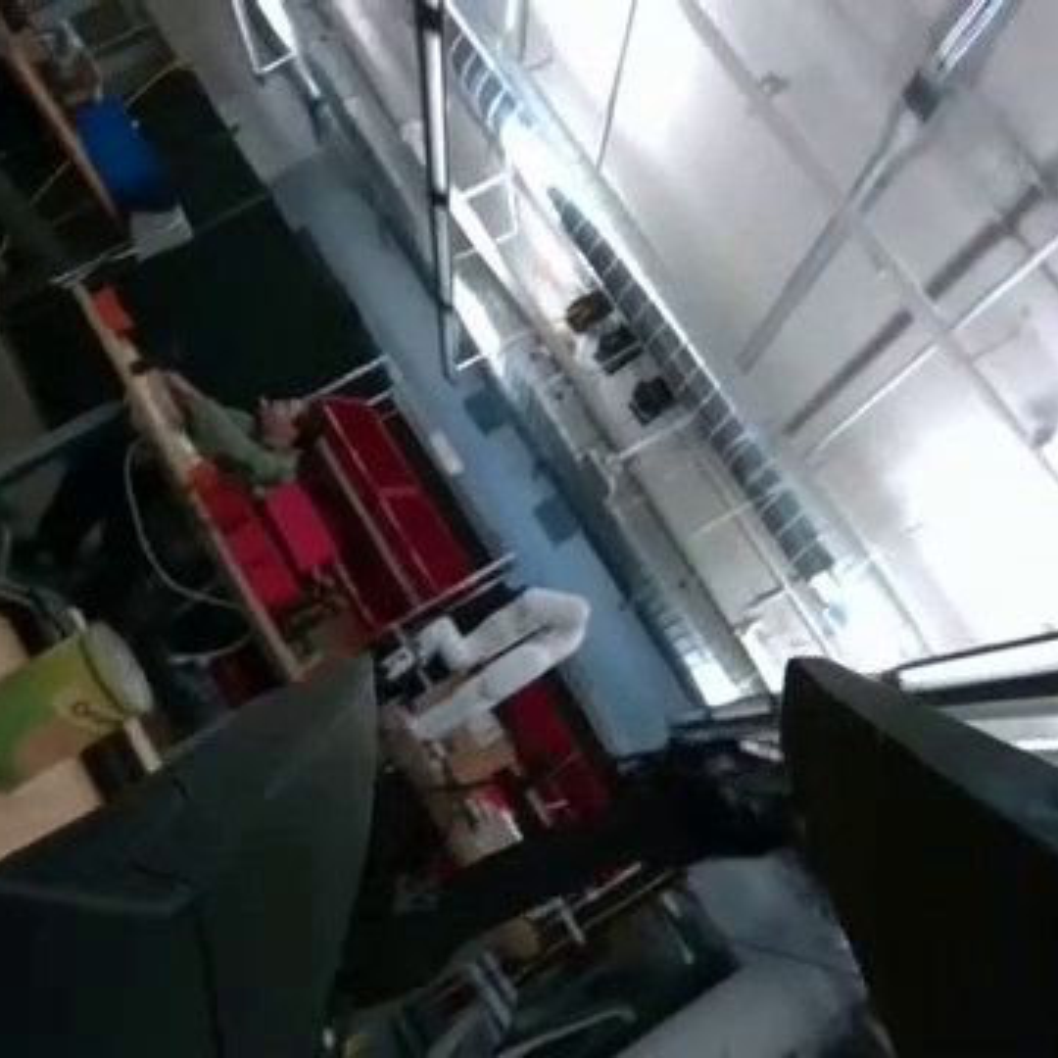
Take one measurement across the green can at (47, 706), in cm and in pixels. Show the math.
Physical size: about 6.4 cm
Edges: (24, 666), (75, 755)
Size in the image = sqrt((75 - 24)^2 + (755 - 666)^2) = 103 px
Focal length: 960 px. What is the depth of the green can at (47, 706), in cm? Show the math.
Distance = focal length * physical size / size in the image = 960 * 6.4 / 103 = 59.7 cm
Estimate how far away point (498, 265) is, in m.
5.210
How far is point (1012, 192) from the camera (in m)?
2.546
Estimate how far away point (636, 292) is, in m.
4.350
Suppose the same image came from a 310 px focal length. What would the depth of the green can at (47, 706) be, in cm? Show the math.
Distance = focal length * physical size / size in the image = 310 * 6.4 / 103 = 19.3 cm
